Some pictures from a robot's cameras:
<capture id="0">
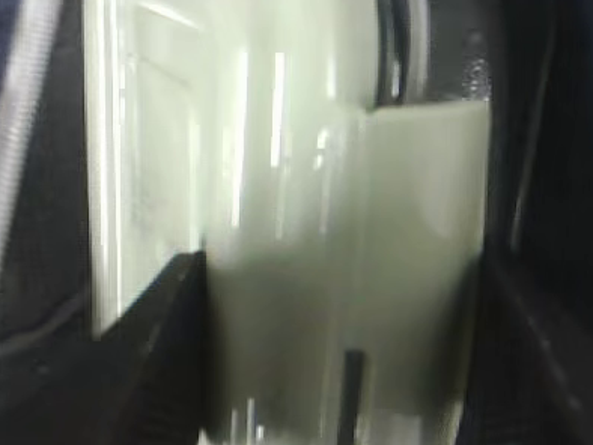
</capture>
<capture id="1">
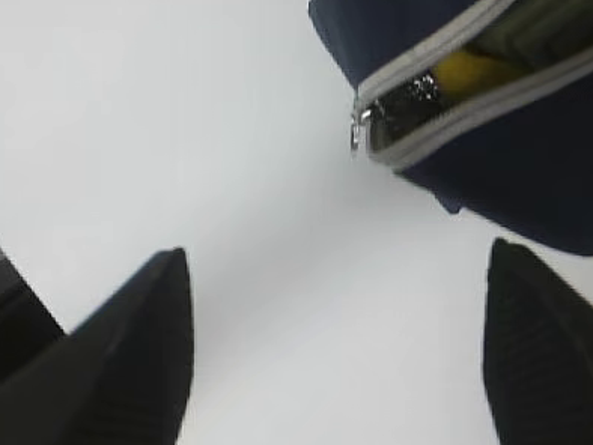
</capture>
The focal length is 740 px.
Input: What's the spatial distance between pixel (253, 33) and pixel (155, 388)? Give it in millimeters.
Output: about 323mm
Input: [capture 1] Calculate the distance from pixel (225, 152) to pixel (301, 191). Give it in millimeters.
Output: about 47mm
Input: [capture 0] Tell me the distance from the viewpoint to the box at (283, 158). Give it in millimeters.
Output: about 92mm
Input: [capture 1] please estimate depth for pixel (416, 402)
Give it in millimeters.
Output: about 397mm
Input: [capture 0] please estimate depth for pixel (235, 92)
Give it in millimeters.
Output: about 94mm
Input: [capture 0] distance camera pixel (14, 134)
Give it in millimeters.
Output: about 161mm
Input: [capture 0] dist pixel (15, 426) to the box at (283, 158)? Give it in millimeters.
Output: about 41mm
